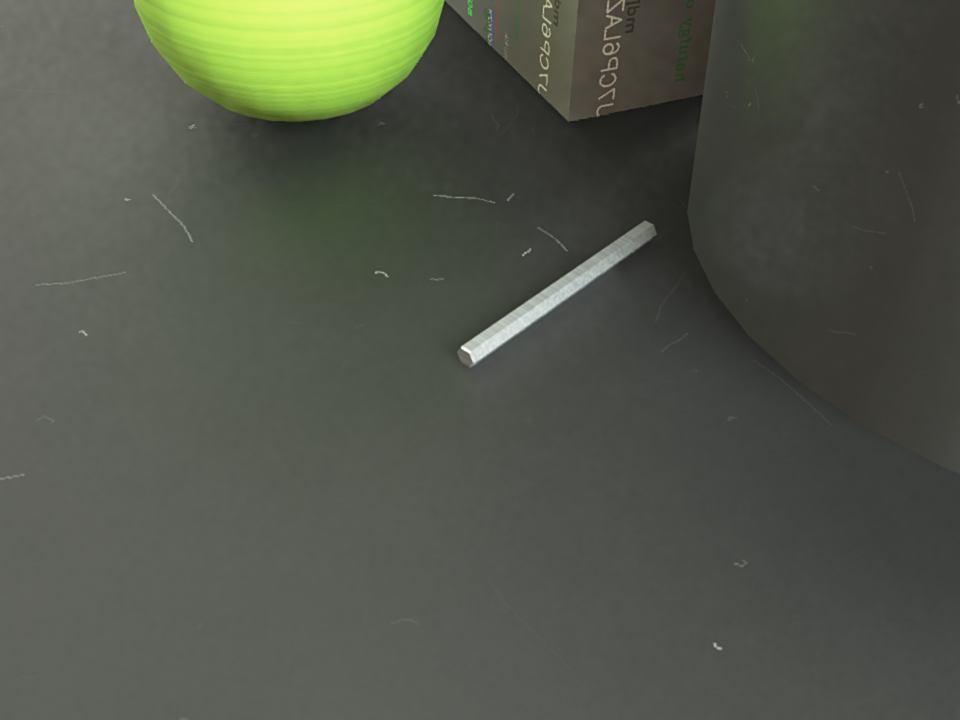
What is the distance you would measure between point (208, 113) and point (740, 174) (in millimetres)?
158

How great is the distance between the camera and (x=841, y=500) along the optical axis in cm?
21.6

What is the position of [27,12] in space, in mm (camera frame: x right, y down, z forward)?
(-147, -113, 373)

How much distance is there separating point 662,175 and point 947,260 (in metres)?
0.114

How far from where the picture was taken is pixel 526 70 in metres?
0.341

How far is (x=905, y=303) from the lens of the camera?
0.691ft

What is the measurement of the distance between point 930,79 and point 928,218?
2.5cm

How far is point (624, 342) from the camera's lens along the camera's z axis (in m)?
0.250

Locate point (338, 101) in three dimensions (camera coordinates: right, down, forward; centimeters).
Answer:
(-3.7, -6.7, 29.8)

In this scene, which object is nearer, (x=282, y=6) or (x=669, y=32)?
(x=282, y=6)

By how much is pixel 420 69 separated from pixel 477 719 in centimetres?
22.4

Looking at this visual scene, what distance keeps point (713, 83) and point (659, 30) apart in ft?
0.227

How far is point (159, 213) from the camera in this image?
0.934 ft

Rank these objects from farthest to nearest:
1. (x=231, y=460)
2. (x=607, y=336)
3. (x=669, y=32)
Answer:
1. (x=669, y=32)
2. (x=607, y=336)
3. (x=231, y=460)

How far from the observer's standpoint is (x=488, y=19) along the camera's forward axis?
0.358 metres

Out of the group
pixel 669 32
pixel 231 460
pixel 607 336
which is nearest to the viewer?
pixel 231 460

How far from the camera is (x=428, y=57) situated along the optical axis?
0.355 meters

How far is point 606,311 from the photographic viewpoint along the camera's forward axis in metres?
0.259

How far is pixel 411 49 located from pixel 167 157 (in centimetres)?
7.1

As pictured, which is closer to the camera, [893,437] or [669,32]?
[893,437]

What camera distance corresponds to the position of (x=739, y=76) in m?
0.236

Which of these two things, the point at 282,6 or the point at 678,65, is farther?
the point at 678,65

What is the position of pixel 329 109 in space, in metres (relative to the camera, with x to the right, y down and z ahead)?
(-0.039, -0.066, 0.300)
